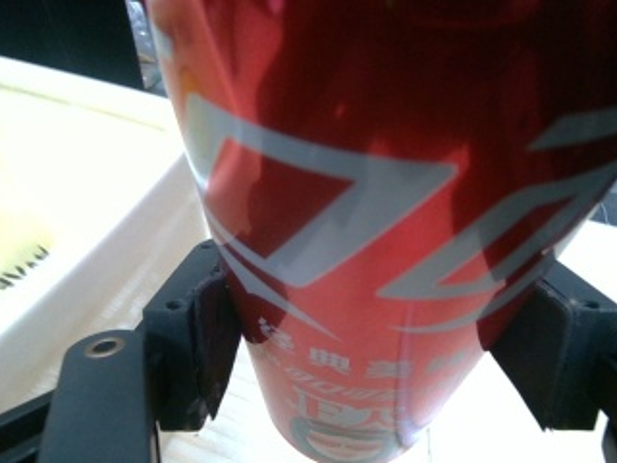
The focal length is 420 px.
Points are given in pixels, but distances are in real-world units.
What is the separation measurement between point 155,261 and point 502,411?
205 mm

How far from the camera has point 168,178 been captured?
0.15 meters

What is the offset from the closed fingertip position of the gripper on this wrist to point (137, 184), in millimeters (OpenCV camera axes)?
(-70, -22, 31)

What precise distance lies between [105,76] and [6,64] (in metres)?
1.35

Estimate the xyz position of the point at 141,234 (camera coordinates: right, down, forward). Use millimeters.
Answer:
(-57, 1, 144)

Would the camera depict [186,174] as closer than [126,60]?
Yes

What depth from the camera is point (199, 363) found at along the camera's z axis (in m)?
0.07

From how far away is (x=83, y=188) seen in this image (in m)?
0.23

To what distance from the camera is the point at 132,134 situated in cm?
19.4

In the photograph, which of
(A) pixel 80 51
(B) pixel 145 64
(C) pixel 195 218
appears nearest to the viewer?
(C) pixel 195 218

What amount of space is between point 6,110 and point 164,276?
132 mm

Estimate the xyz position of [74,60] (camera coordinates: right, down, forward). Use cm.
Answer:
(-72.2, -52.7, 130.7)

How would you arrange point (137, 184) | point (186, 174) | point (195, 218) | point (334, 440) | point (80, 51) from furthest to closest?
point (80, 51) > point (195, 218) > point (186, 174) > point (137, 184) > point (334, 440)

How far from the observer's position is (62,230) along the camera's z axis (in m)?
0.26

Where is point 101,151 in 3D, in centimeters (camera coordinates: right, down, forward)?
(-10.2, -4.0, 20.9)

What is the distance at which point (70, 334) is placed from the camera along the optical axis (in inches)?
4.89

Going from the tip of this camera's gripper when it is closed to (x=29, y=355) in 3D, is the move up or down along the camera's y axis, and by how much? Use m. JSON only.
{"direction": "down", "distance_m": 0.026}

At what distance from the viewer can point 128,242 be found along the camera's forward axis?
0.14 meters

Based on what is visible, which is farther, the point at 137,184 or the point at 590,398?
the point at 137,184

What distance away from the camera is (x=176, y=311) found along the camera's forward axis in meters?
0.07

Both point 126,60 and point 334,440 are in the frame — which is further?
point 126,60

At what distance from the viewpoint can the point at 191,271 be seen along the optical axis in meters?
0.08

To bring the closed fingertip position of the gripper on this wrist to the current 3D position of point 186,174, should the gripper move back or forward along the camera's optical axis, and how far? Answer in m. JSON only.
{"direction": "forward", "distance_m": 0.051}

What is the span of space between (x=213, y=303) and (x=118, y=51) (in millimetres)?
1505

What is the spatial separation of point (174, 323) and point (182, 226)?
10.8 centimetres

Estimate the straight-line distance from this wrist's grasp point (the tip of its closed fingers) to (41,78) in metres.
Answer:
0.18

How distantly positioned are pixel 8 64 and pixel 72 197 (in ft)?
0.24
